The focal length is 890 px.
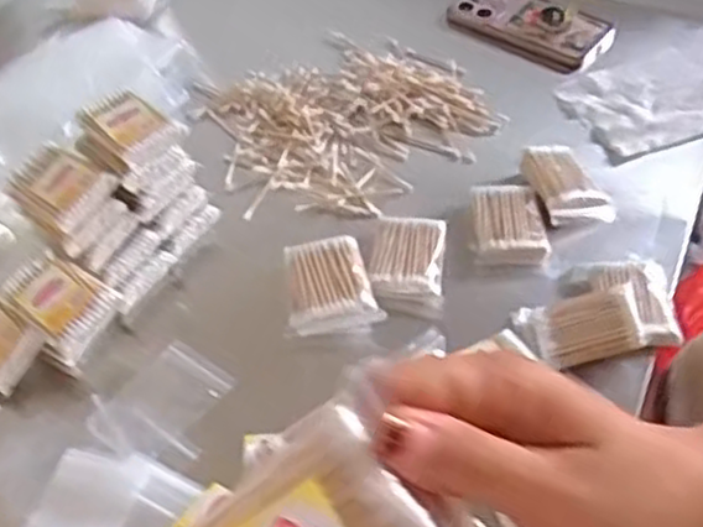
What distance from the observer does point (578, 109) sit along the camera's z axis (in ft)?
2.77

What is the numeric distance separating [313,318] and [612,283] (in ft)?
0.75

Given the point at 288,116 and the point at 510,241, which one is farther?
the point at 288,116

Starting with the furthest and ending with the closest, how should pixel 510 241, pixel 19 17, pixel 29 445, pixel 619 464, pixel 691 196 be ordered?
pixel 19 17 → pixel 691 196 → pixel 510 241 → pixel 29 445 → pixel 619 464

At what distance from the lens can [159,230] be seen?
710 millimetres

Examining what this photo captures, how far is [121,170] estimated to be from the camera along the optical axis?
0.68 meters

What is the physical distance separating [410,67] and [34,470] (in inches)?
19.55

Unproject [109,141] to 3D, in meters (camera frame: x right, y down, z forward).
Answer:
(-0.186, -0.094, 0.685)

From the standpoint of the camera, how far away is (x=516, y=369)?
277mm

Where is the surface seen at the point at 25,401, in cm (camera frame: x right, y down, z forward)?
(-25.9, 10.9, 69.9)

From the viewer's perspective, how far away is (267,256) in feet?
2.55

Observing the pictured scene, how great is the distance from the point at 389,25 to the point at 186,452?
0.75m

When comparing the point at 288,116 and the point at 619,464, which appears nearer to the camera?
the point at 619,464

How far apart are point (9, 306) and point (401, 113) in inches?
15.46

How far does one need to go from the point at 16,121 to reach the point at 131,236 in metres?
0.17

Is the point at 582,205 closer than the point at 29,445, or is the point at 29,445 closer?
the point at 29,445

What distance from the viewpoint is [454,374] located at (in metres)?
0.27

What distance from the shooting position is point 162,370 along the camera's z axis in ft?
2.21

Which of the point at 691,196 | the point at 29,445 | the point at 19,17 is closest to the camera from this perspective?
the point at 29,445

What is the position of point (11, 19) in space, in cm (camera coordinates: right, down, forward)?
(-36.1, -25.9, 94.7)

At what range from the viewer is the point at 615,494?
26.2cm

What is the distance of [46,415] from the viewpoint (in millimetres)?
677

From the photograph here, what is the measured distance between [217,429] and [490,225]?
27.8 cm
